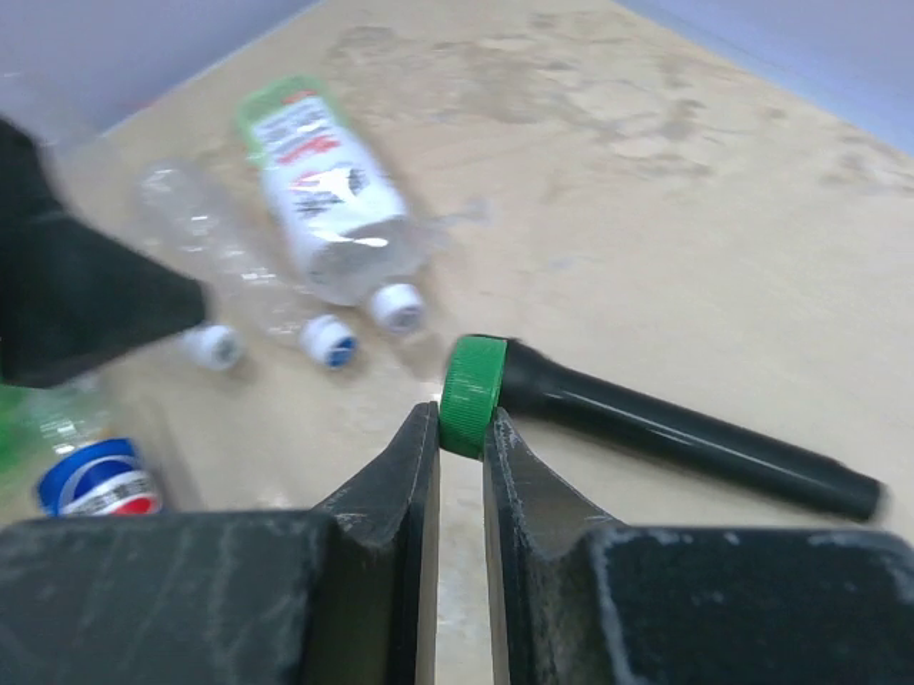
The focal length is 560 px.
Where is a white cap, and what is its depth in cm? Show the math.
Location: (394, 307)
Edge pixels: (369, 309), (423, 309)
Size in the image = 423 - 369 = 54 px
Physical size ≈ 3.3 cm
Depth = focal length × physical size / size in the image = 560 × 3.3 / 54 = 34.2 cm
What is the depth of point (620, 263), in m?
0.386
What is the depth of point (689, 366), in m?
0.345
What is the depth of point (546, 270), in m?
0.394
